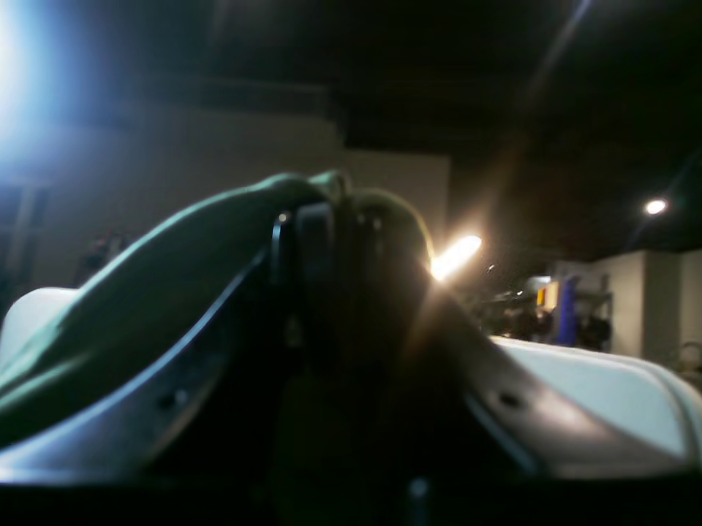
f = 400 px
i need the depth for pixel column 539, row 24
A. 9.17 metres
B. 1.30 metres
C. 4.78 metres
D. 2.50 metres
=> D. 2.50 metres
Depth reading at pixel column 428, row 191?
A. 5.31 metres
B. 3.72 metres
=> B. 3.72 metres
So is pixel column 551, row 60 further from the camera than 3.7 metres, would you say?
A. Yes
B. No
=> B. No
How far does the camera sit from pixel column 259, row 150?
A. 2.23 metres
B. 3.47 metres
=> B. 3.47 metres
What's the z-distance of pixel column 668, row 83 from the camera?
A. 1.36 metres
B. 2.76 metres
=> B. 2.76 metres
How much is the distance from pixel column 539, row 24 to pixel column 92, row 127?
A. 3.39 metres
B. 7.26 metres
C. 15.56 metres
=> A. 3.39 metres
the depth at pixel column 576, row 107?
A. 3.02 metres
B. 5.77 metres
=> A. 3.02 metres
